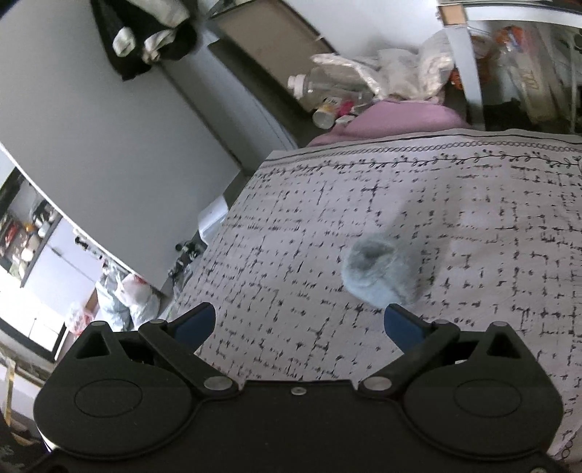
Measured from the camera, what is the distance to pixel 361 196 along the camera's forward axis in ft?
1.385

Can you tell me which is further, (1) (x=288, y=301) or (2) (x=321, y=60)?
(2) (x=321, y=60)

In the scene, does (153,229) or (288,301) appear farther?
(153,229)

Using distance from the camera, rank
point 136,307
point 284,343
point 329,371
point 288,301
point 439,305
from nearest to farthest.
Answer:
point 439,305
point 329,371
point 284,343
point 288,301
point 136,307

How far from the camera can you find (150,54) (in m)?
0.880

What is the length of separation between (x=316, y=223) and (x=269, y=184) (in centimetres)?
19.9

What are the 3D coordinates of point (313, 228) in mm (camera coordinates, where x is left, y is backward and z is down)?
(-23, -440, -19)

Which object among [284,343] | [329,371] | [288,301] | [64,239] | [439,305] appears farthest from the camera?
[64,239]

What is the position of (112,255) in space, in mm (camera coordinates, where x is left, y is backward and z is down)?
(956, -1158, 82)

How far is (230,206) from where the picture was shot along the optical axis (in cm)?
157.4

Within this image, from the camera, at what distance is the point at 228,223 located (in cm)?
57.7

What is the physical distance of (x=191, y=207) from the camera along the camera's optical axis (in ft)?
4.863

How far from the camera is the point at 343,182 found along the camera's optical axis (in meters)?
0.463

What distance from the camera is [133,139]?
1153 millimetres

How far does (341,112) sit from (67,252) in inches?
96.48

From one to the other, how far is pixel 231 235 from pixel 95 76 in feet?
4.087

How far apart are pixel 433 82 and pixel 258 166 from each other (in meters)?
1.288

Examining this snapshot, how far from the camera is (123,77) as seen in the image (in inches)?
37.37

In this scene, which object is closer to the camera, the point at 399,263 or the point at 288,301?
the point at 399,263

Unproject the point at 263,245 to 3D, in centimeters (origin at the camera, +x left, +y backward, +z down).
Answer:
(6.2, -48.4, 1.0)

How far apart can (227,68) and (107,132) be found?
0.882 metres

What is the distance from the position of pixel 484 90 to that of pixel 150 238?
5.324 ft

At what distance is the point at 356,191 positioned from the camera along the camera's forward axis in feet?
1.423
